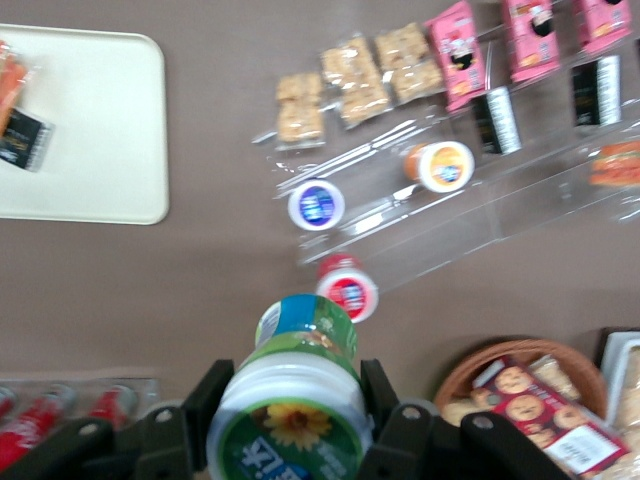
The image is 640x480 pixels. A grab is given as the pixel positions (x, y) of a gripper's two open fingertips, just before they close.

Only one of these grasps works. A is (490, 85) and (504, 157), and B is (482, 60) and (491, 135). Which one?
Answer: A

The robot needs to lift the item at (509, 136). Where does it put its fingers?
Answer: [[466, 120], [516, 124]]

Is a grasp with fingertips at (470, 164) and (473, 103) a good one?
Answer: No

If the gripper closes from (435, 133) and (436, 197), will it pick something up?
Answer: Yes

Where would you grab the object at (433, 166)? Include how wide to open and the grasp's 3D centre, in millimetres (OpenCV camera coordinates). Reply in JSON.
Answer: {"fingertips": [[431, 197], [442, 132]], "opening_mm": 75, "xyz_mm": [131, -87, 446]}

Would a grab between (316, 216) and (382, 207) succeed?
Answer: No

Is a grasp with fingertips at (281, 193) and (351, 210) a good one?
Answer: Yes

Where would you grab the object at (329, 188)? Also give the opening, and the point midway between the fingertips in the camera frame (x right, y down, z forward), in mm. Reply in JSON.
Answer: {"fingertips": [[283, 206], [350, 197]], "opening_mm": 79, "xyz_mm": [-9, -45, 450]}

